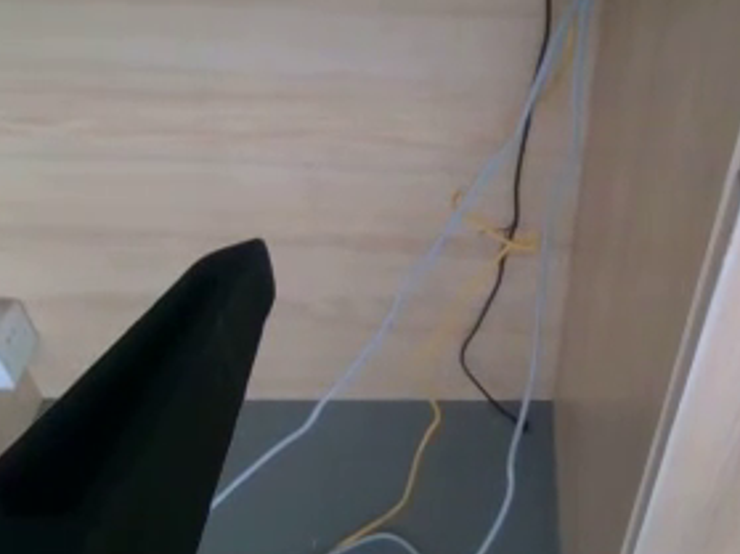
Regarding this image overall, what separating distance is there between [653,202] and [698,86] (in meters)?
0.117

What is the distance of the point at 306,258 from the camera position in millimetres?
1111

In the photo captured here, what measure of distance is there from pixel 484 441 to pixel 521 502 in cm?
10.1

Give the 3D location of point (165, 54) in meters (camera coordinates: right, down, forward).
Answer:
(-0.193, -0.218, 0.946)

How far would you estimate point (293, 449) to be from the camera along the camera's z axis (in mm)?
1238

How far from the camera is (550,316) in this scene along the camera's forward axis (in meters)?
1.117

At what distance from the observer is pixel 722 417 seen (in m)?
0.487

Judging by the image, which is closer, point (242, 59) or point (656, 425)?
point (656, 425)

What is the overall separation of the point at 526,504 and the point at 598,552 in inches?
14.91

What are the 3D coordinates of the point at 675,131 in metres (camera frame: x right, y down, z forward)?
(0.174, -0.083, 0.490)

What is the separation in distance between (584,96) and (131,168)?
50.3 cm

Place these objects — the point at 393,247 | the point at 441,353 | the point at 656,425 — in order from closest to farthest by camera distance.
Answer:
the point at 656,425 < the point at 393,247 < the point at 441,353

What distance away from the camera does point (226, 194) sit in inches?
41.75

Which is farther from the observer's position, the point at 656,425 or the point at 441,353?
the point at 441,353

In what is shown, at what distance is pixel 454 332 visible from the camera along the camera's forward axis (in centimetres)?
117.1

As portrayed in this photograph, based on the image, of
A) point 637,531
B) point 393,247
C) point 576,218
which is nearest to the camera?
point 637,531

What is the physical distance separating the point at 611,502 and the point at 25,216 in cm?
76.1

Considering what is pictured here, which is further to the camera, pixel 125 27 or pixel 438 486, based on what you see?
pixel 438 486

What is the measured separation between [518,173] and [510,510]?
0.447 meters

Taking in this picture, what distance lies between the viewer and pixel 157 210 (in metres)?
1.090

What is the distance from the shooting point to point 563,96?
2.909ft

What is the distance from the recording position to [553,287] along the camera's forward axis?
1084mm

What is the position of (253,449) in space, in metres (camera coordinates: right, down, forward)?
(-0.149, 0.235, 1.253)
